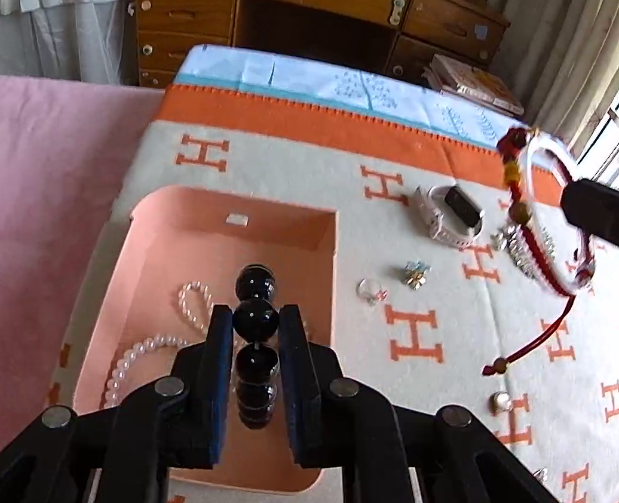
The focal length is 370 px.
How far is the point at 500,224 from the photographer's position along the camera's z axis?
1.183ft

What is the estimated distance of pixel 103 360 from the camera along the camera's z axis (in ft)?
0.590

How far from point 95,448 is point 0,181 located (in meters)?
0.522

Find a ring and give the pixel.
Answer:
[416, 274]

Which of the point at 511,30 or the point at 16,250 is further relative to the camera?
the point at 511,30

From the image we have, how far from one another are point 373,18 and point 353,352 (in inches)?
40.22

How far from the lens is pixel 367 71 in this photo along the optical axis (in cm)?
128.1

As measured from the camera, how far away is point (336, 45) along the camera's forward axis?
1.237 m

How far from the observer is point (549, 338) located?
29.2 cm

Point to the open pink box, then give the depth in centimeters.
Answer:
[156, 238], 24.4 centimeters

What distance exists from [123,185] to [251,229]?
12.1 centimetres

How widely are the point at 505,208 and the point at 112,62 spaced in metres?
1.275

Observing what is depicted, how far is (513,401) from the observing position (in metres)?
0.249

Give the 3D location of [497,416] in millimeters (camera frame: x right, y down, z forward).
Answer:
(150, 128, 239)

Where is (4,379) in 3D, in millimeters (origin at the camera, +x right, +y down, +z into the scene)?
(-300, 141, 261)

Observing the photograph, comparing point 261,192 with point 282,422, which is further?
point 261,192

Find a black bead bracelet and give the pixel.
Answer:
[254,352]

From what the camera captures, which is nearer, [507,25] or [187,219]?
[187,219]

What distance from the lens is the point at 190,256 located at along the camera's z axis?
25.1 cm

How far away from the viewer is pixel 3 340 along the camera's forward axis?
281 mm
